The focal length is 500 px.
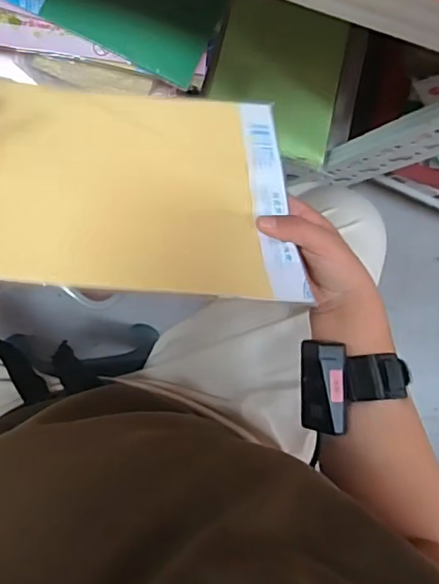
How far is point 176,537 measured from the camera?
257 millimetres

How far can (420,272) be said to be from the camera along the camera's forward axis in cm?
117.4

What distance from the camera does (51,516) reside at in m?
0.259

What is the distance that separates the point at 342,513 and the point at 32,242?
25.7cm

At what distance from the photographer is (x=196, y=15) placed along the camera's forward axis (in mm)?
634

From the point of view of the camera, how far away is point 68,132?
40.6 cm

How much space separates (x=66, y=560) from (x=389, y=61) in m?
0.939

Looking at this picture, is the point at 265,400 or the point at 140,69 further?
the point at 140,69

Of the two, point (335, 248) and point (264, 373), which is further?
point (264, 373)

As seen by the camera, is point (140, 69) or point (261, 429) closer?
point (261, 429)

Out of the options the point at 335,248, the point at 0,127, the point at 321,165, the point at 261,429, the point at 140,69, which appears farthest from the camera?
the point at 321,165

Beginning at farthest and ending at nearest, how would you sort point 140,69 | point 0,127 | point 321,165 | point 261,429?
point 321,165 > point 140,69 > point 261,429 > point 0,127

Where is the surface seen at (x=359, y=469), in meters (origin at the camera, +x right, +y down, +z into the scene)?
(0.102, 0.131, 0.456)

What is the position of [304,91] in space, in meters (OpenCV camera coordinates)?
(0.140, -0.349, 0.852)

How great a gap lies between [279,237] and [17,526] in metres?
0.283

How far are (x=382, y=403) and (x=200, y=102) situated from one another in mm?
309

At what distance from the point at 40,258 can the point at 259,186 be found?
206 millimetres

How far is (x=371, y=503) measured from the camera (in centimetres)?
44.8

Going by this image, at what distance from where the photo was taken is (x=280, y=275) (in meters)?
0.422

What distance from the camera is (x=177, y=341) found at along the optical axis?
607 millimetres

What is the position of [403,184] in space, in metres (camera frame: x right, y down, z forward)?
(0.351, -0.227, 1.060)

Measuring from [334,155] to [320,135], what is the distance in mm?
41

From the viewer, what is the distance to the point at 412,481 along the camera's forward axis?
17.27 inches
